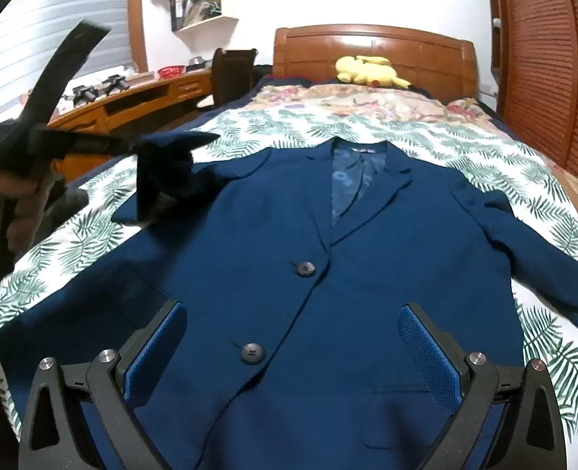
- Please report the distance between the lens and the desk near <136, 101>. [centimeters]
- 114.6cm, roughly.
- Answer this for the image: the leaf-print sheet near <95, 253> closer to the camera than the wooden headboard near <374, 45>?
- yes
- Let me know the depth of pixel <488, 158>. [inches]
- It's roughly 17.9in from the lens.
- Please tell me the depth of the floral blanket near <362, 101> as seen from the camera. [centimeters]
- Looks like 115.3cm.
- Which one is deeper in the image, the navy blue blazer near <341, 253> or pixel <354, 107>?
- Pixel <354, 107> is the farther one.
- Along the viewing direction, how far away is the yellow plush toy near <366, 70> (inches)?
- 48.9in.
